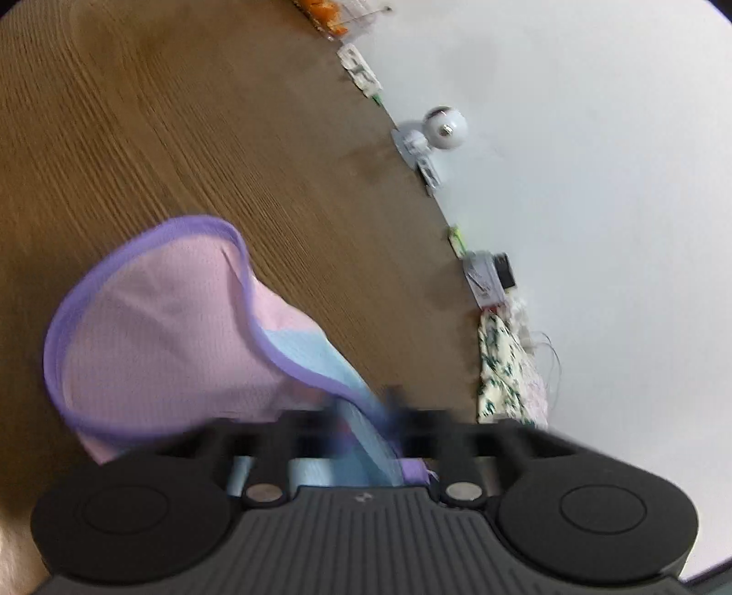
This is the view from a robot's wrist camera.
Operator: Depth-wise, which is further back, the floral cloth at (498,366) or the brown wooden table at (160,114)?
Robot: The floral cloth.
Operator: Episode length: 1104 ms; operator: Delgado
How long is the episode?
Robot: 1104 ms
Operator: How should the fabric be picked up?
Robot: Pinch an edge gently and lift slowly.
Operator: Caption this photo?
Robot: A black gripper reaches over a purple-trimmed fabric item on a brown table.
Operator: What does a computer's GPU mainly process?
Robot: Graphics and parallel computations
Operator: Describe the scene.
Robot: A pink and light blue fabric item with purple edging lies on a brown wood-grain table, with a black gripper in front of it. Along the pale wall are a round white device, a small grey box-like item and a floral cloth.
